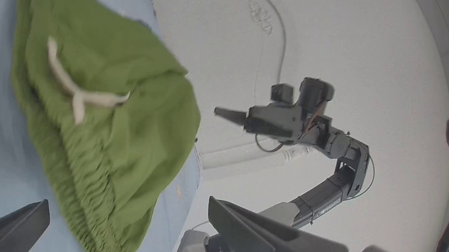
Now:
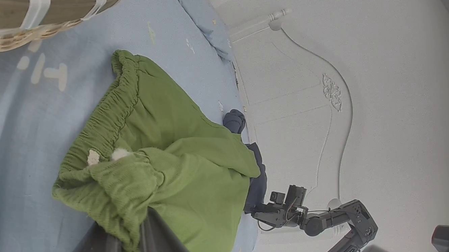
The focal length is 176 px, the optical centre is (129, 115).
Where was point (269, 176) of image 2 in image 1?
[201, 106]
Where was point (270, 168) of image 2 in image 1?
[202, 98]
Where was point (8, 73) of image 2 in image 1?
moved
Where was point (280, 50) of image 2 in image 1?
out of view
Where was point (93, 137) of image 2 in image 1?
moved
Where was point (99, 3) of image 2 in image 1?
moved
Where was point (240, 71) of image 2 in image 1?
[159, 3]
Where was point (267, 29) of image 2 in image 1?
out of view
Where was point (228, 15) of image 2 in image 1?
out of view
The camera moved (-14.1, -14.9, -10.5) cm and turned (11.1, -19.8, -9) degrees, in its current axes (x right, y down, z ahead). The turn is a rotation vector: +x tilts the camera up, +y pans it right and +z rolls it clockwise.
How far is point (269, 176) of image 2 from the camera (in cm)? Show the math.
In image 1: (201, 106)
Lens distortion: too large to triangulate
Depth by eye ≈ 75.7 cm
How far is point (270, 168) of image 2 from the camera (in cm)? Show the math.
In image 1: (202, 98)
Lens distortion: too large to triangulate
Depth by eye ≈ 76.2 cm
